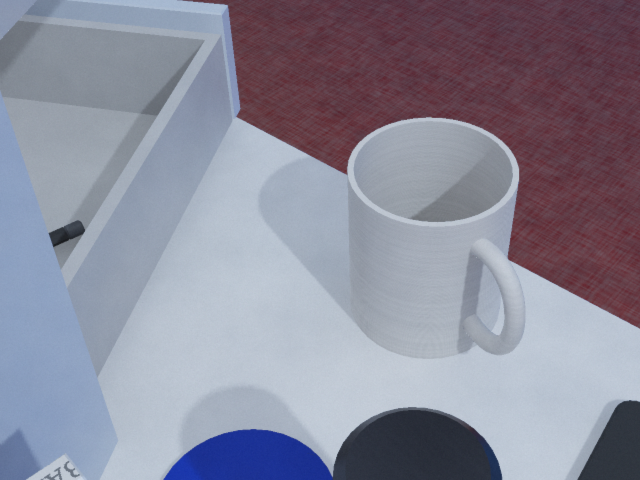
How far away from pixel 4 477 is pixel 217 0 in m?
2.25

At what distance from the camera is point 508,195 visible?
0.43m

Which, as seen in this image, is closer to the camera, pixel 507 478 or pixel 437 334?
pixel 507 478

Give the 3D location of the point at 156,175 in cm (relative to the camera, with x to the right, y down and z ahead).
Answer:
(-9.1, -3.6, 50.5)

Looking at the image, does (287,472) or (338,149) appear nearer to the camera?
(287,472)

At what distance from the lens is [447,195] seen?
19.92 inches

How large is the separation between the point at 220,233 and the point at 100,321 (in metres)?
0.12

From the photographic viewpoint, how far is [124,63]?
0.60 meters

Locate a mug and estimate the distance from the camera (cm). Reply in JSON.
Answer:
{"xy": [433, 264], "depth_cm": 43.3}

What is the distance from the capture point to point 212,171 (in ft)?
1.98

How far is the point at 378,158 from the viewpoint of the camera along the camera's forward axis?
0.48 metres

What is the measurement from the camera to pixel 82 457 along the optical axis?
414mm

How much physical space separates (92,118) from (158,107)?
0.05 m

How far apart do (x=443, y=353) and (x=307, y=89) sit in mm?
1718

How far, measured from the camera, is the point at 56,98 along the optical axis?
636mm

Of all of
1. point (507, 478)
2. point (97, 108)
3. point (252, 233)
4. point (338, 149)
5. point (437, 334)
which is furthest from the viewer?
point (338, 149)

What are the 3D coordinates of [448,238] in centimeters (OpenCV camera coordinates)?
(6.0, -0.1, 42.1)

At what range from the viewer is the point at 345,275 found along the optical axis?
529mm
